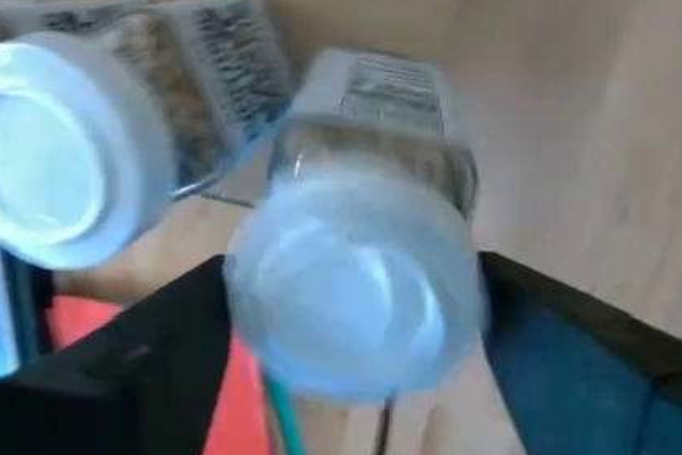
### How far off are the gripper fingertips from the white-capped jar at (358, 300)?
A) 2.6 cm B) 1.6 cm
A

